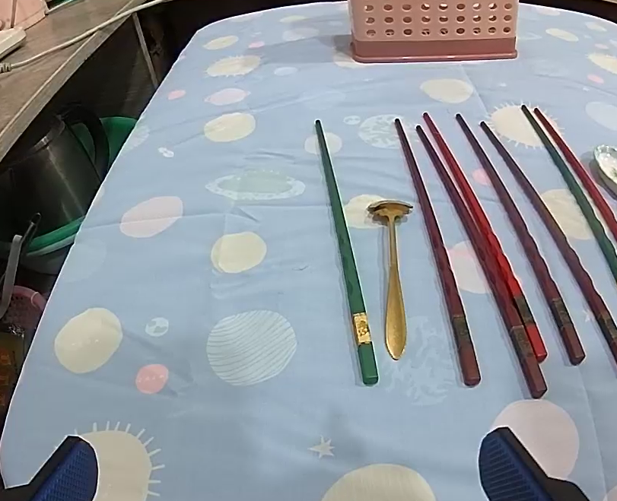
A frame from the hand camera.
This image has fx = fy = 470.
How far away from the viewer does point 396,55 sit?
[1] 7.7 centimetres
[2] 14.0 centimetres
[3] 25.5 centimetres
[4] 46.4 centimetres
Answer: [4]
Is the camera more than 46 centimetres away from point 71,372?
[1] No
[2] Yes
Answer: [1]
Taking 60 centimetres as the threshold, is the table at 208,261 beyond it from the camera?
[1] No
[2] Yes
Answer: [1]
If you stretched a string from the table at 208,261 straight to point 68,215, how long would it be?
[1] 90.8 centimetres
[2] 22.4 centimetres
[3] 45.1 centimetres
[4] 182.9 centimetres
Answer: [3]
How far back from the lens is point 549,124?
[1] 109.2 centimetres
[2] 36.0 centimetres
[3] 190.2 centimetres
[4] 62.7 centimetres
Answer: [2]
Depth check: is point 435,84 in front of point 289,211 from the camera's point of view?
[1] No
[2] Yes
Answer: [1]
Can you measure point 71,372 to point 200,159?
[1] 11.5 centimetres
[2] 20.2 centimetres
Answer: [2]
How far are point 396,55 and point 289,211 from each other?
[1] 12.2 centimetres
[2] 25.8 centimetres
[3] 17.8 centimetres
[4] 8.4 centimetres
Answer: [2]
